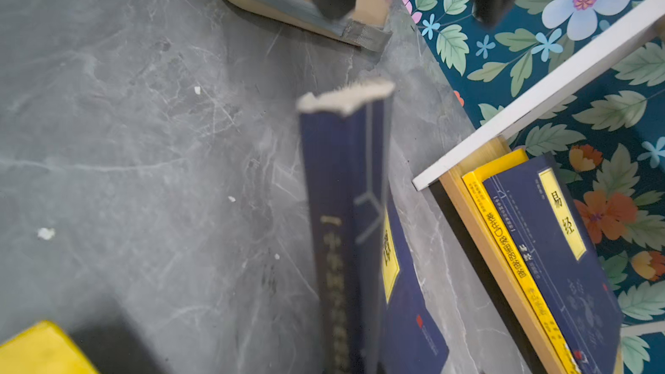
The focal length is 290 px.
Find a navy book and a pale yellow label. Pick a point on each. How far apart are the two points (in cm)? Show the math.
Navy book: pixel (528, 193), depth ≈ 27.6 cm
Pale yellow label: pixel (557, 200), depth ≈ 30.4 cm
Gap across the image ≈ 4.8 cm
Depth gap = 30.4 - 27.6 = 2.8 cm
Total distance = √(gap across the image² + depth gap²) = √(4.8² + 2.8²) = 5.6 cm
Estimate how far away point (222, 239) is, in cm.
14.9
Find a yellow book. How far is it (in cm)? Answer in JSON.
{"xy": [511, 257], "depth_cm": 24.9}
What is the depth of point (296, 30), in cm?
26.1
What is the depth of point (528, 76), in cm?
42.5
